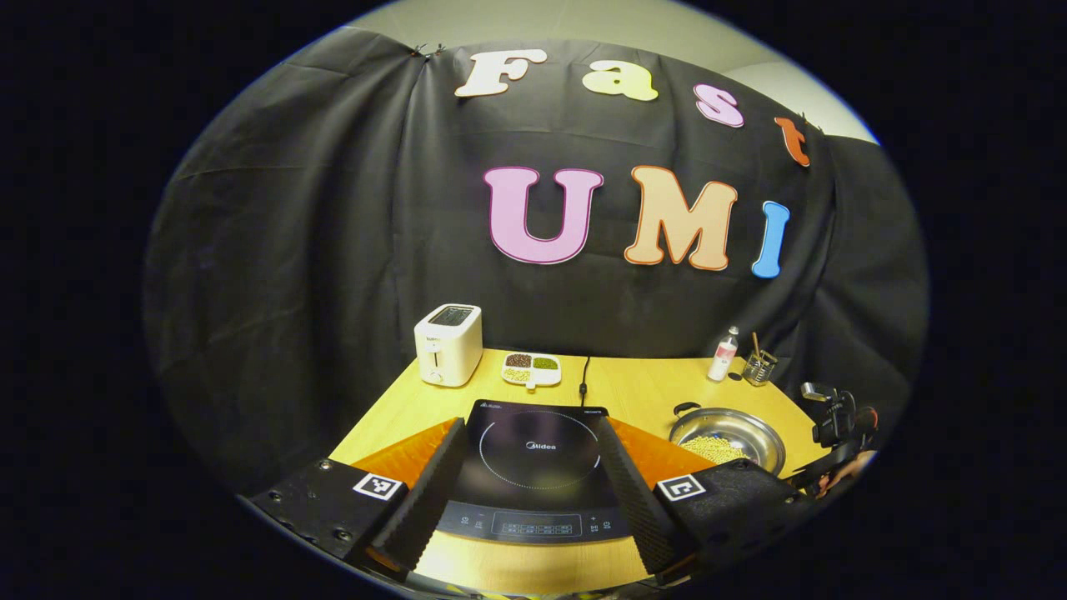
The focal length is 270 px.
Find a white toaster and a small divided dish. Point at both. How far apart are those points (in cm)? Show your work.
White toaster: at (450, 327), depth ≈ 56.4 cm
Small divided dish: at (531, 369), depth ≈ 67.3 cm
Difference across the image ≈ 22.0 cm
Depth difference = 67.3 - 56.4 = 10.9 cm
Total distance = √(difference across the image² + depth difference²) = √(22.0² + 10.9²) = 24.6 cm
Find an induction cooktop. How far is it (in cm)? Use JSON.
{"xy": [531, 497], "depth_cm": 27.0}
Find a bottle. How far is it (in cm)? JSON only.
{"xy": [728, 347], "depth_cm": 58.1}
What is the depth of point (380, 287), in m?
0.694
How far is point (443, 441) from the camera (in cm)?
11.3
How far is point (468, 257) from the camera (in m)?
0.703
